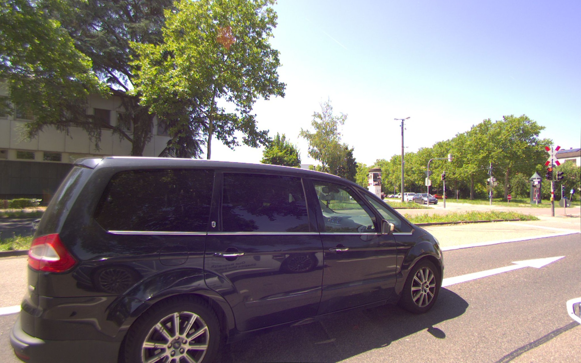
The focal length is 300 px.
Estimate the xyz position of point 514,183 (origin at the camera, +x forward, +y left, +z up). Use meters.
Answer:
(77.73, -57.85, 0.00)

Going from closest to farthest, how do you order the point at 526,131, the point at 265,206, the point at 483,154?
1. the point at 265,206
2. the point at 526,131
3. the point at 483,154

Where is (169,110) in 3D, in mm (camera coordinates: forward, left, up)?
(17538, 7249, 4133)

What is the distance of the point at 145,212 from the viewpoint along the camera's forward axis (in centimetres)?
217

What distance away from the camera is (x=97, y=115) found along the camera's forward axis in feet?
75.7

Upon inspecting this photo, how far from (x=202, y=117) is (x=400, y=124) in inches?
1106

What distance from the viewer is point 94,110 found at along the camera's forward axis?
2302cm

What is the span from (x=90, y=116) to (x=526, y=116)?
6822 centimetres

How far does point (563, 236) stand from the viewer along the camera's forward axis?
972cm

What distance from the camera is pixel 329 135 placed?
39.8 meters

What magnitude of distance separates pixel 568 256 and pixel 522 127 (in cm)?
6090

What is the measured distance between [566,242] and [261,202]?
1037cm

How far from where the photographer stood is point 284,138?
33.6 m

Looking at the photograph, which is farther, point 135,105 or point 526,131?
point 526,131

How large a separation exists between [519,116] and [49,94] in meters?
67.6

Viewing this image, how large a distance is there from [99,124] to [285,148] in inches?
711

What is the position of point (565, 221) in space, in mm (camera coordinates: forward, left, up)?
(14250, -13032, -1743)

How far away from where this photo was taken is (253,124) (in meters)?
17.9

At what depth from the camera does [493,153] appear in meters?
54.3

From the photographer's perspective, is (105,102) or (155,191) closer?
(155,191)

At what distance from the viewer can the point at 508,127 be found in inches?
2197

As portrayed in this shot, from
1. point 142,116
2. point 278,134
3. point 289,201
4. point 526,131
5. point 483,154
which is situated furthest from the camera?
point 483,154

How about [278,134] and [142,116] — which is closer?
[142,116]
